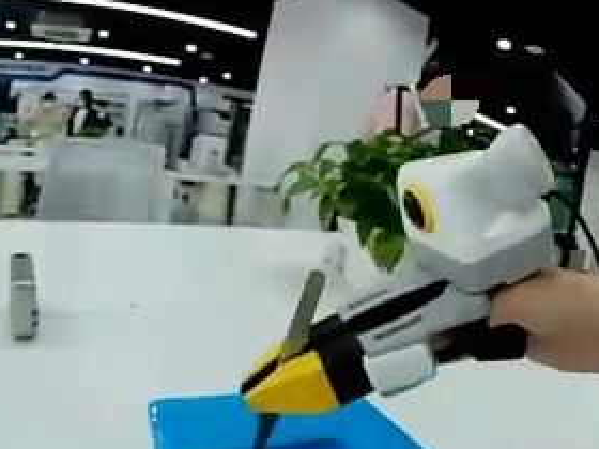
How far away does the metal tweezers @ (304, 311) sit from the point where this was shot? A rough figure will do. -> 9 inches
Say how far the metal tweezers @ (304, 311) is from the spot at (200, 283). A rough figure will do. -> 21 inches
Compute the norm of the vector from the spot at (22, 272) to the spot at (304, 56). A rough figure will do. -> 123 inches
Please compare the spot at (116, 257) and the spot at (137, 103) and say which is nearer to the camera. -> The spot at (116, 257)
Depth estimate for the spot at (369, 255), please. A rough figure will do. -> 33 inches
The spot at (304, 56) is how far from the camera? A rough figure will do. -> 128 inches
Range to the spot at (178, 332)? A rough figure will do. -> 21 inches
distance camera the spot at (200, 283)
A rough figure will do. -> 28 inches
